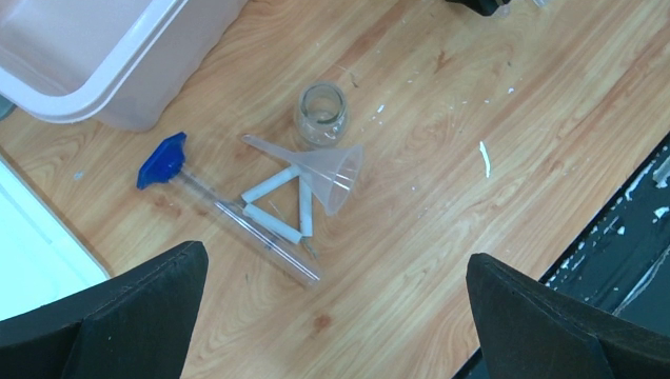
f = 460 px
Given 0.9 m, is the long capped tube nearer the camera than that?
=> yes
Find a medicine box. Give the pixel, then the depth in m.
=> This image doesn't seem to have a medicine box in it.
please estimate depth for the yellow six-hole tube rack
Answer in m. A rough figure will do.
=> I don't see any yellow six-hole tube rack in this image.
